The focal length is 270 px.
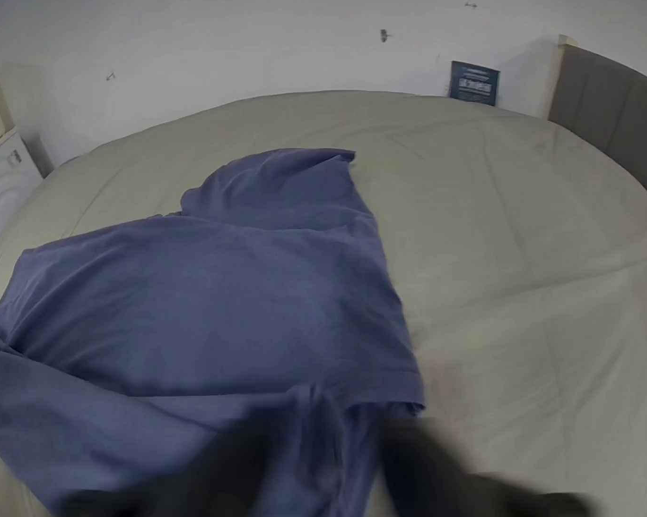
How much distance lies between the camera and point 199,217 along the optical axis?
0.272 m

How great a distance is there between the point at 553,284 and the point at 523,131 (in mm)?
483

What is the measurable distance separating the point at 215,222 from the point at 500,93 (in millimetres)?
1021

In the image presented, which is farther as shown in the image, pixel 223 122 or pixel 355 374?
pixel 223 122

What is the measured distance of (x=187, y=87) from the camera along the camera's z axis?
29.99 inches

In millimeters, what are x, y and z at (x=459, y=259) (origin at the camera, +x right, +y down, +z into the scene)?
(119, -2, 219)

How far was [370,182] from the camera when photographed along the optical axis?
307 millimetres

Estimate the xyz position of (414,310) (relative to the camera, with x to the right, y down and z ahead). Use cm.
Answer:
(6.8, 3.8, 18.9)

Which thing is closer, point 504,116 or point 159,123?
point 504,116

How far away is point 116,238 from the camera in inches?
10.35

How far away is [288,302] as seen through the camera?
7.68 inches

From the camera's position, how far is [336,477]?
5.09 inches

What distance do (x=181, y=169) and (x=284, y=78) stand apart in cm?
58.7

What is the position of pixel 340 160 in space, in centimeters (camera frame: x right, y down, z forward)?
(1.9, -11.2, 29.3)

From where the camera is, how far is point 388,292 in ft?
0.629

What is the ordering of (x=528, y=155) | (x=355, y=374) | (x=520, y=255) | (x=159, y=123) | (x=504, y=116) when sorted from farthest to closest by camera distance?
(x=159, y=123)
(x=504, y=116)
(x=528, y=155)
(x=520, y=255)
(x=355, y=374)

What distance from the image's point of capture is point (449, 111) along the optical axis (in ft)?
1.745

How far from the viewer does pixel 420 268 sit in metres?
0.215

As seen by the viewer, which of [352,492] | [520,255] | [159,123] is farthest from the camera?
[159,123]

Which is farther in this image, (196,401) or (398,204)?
(398,204)

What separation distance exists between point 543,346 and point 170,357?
292 millimetres

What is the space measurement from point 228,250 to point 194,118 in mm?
660

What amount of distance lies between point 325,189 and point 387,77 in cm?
73.5
